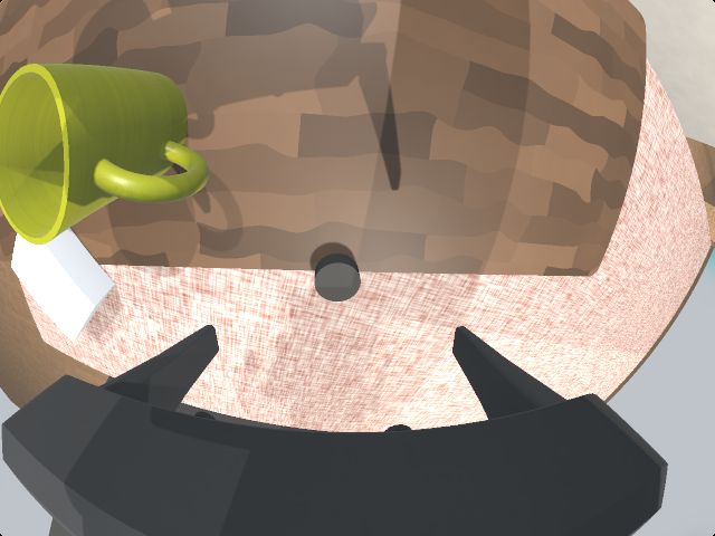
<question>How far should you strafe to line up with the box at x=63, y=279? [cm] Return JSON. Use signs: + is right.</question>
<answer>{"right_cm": -20.9}</answer>
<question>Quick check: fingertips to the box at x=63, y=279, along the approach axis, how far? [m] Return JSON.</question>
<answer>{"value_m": 0.015}</answer>
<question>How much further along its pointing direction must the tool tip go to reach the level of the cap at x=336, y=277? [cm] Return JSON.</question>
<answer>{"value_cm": 5.9}</answer>
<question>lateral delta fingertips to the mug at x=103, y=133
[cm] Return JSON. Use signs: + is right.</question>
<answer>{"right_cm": -7.8}</answer>
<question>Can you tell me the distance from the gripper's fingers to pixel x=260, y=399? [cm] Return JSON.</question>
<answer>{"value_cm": 19.1}</answer>
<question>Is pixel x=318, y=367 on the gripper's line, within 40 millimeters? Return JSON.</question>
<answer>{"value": false}</answer>
